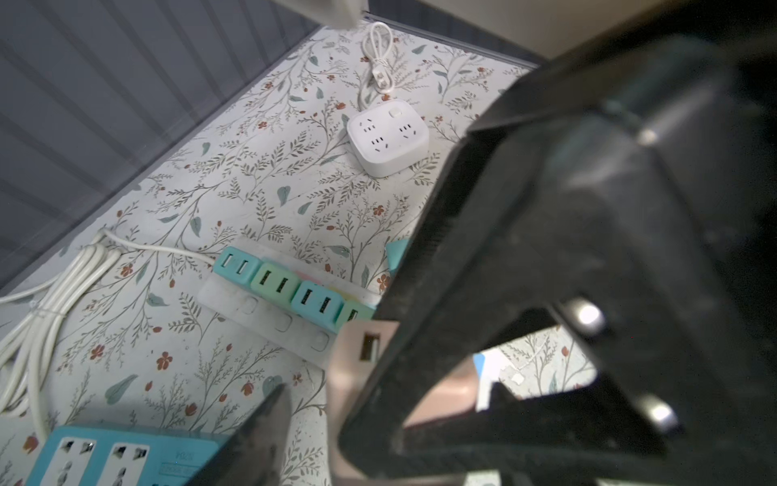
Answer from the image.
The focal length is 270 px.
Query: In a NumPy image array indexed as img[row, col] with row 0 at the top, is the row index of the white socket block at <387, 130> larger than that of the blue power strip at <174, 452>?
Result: No.
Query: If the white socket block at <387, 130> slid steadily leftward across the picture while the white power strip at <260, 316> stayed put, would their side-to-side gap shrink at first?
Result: Yes.
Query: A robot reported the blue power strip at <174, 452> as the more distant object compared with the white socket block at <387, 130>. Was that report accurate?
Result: No.
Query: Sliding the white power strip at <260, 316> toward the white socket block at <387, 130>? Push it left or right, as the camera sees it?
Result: Right.
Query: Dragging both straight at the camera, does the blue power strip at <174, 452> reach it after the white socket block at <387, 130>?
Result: No.
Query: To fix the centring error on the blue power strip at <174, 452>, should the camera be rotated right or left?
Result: Left.
